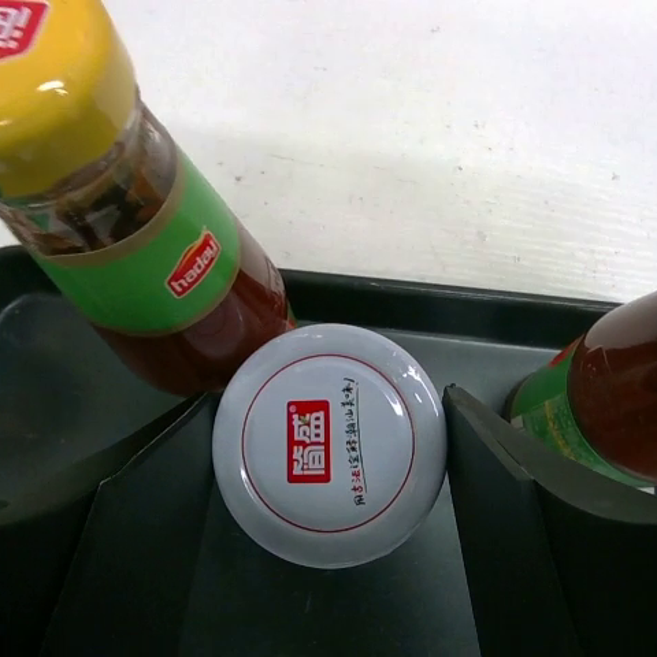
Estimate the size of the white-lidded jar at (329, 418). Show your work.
Actual size ≈ 6.0 cm
Edges: (329, 325), (329, 567)
Apparent size = 567 - 325 = 242 px
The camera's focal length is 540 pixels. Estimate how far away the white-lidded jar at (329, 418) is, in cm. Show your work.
Depth = focal length * actual size / apparent size = 540 * 6.0 / 242 = 13.4 cm
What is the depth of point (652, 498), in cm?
7.2
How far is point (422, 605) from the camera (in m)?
0.215
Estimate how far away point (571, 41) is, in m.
0.303
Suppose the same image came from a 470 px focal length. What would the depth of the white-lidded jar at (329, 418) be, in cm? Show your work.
Depth = focal length * actual size / apparent size = 470 * 6.0 / 242 = 11.7 cm
